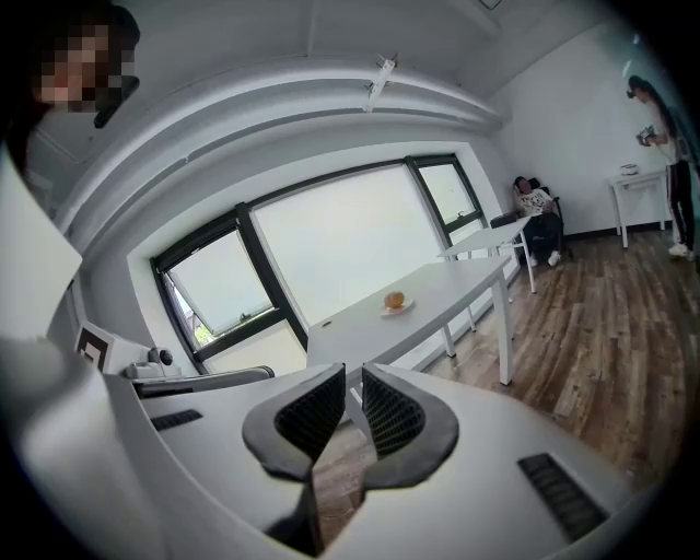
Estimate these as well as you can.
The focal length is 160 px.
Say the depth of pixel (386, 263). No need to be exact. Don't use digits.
One hundred thirty-seven centimetres
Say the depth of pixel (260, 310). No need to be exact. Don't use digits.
One hundred five centimetres
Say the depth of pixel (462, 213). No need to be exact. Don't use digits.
One hundred seventy-nine centimetres
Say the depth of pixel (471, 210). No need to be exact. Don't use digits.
One hundred eighty-seven centimetres
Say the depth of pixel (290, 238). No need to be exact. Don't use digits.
One hundred nine centimetres
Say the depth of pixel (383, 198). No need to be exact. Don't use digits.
One hundred thirty-six centimetres
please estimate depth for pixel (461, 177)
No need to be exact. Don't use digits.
One hundred seventy-eight centimetres
